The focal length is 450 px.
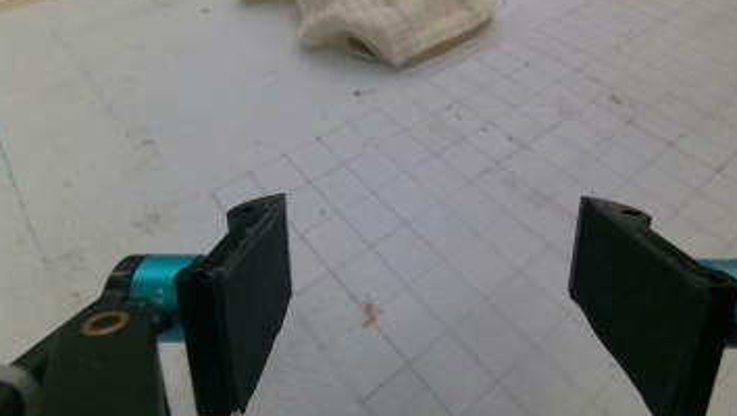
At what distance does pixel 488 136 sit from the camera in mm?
233

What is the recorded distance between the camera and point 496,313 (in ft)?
0.554

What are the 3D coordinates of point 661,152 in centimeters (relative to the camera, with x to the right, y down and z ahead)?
(14.8, -2.8, 22.1)

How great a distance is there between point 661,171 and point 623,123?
36 millimetres

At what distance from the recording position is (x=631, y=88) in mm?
256

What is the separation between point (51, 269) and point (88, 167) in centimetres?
6.0

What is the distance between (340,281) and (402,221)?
0.040 meters

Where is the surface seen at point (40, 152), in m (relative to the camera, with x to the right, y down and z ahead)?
(-0.167, -0.028, 0.236)

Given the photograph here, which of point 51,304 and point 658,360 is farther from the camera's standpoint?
point 51,304

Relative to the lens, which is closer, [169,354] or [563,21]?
[169,354]

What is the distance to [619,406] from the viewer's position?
14.6 cm

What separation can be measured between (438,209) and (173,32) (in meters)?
0.232

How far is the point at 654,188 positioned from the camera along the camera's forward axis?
206 mm

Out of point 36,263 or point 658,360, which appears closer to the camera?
point 658,360

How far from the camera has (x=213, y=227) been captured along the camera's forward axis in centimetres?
20.0

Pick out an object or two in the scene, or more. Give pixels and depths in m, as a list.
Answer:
- cloth (384,1): 0.267 m

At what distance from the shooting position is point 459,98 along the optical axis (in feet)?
0.834

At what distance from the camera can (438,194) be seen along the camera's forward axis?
20.8 cm
